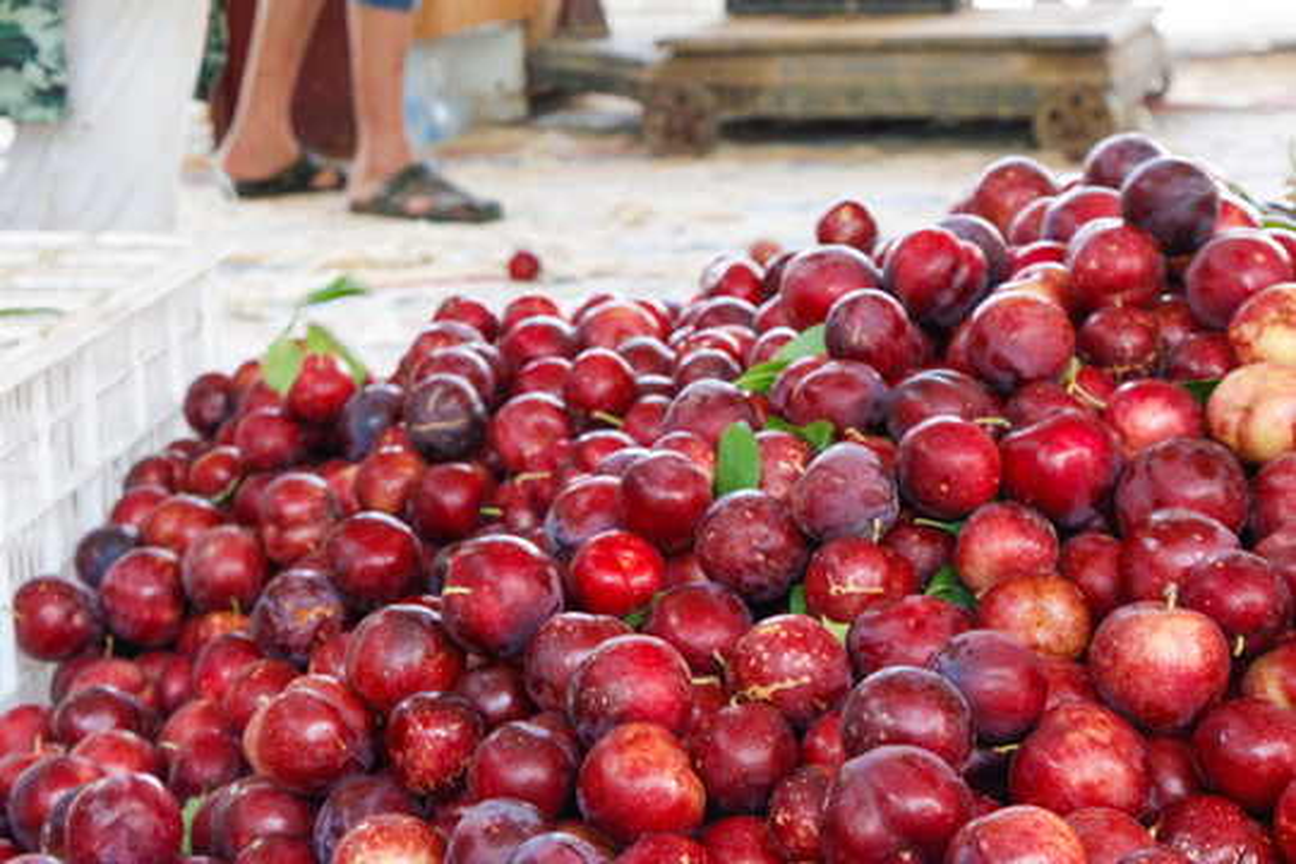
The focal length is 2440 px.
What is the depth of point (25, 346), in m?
1.200
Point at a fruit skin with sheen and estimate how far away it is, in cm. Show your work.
Location: (1162, 663)
Endpoints: (1090, 646), (1227, 682)
Size in pixels = √((1227 − 1090)² + (682 − 646)²) = 142 px
Real size ≈ 5.3 cm
Distance from the camera = focal length × real size / size in pixels = 2440 × 5.3 / 142 = 91.1 cm
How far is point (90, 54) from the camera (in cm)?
167.4
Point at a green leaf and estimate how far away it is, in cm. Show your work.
Location: (783, 358)
Endpoints: (742, 387), (822, 332)
Size in pixels = √((822 − 742)² + (387 − 332)²) = 97 px
Real size ≈ 4.5 cm
Distance from the camera = focal length × real size / size in pixels = 2440 × 4.5 / 97 = 113.2 cm
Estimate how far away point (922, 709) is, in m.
0.885
